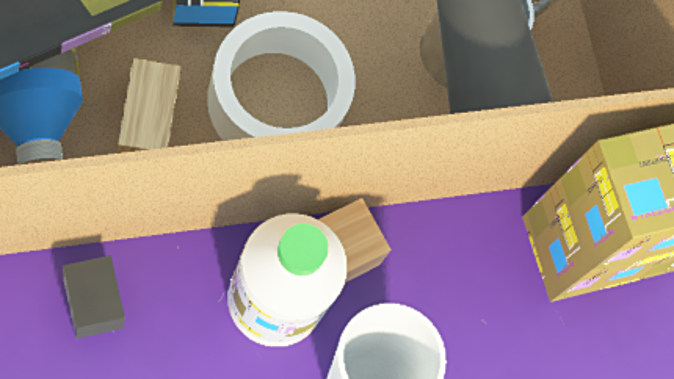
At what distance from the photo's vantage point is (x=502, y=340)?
105.7cm

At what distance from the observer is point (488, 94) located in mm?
969

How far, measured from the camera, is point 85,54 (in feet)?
3.497

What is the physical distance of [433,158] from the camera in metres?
0.982

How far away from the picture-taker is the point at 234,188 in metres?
0.965

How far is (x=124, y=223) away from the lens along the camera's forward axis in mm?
996

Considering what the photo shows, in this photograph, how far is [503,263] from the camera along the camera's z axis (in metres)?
1.074

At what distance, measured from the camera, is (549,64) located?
1.125 metres
